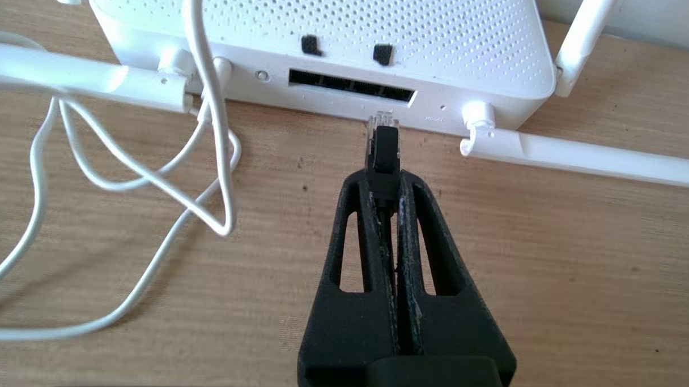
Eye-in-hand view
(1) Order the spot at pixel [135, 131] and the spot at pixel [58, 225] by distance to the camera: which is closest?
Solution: The spot at pixel [58, 225].
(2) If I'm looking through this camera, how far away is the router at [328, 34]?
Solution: Approximately 15 cm.
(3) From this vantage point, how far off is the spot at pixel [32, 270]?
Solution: Approximately 13 cm.
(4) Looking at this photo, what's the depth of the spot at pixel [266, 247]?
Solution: Approximately 15 cm.
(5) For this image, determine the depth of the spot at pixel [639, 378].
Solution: Approximately 14 cm.
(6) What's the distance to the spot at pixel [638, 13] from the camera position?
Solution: Approximately 26 cm.
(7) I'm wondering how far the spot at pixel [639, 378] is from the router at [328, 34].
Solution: Approximately 19 cm.
